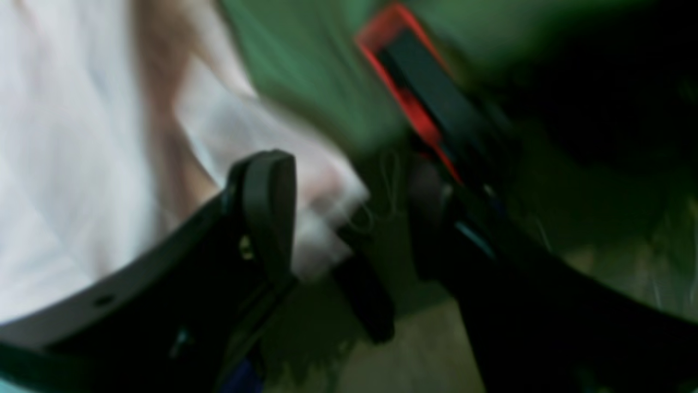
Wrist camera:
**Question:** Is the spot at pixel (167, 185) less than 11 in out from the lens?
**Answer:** Yep

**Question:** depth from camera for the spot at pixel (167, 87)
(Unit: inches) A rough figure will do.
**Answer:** 7 in

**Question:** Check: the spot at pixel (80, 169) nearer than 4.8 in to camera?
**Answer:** Nope

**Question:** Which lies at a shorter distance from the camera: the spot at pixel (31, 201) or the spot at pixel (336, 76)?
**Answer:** The spot at pixel (336, 76)

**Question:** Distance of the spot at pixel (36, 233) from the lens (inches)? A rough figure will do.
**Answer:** 8 in

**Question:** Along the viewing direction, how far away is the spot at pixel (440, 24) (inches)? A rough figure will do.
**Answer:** 6 in

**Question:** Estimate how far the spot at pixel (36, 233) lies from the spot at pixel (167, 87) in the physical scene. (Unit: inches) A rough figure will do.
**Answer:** 6 in

